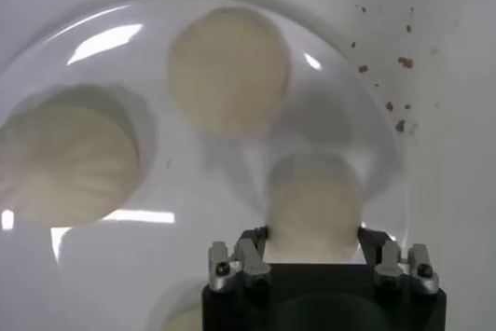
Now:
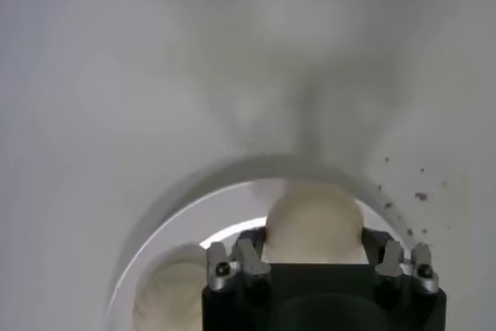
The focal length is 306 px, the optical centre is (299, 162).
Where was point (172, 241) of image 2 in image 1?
[56, 76]
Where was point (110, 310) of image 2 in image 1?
out of view
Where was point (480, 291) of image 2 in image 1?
[471, 188]
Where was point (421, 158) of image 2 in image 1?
[408, 14]
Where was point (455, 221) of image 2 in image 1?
[446, 99]
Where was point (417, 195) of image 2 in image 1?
[400, 60]
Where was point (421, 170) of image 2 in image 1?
[407, 28]
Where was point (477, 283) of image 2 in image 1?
[469, 179]
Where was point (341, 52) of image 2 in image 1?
out of view
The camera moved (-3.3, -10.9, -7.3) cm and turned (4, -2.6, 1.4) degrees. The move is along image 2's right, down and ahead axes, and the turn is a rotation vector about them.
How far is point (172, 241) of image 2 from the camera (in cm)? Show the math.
In image 1: (56, 76)
Lens distortion: small
With the camera's turn undone = (56, 76) rotated by (-4, 2.6, -1.4) degrees = (80, 107)
Shift in y = 107 - 241 = -134 px
Pixels from centre = 107 - 162 = -55 px
Depth = (focal length × move down - pixels from centre × move ahead) / shift = (306 × (-10.9) - (-55) × (-7.3)) / (-134) = (-3335.4 - 401.5) / (-134) = -3736.9 / (-134) = 27.9 cm
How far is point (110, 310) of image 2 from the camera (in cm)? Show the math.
In image 1: out of view, so can't triangulate
Estimated depth ≈ 26.9 cm
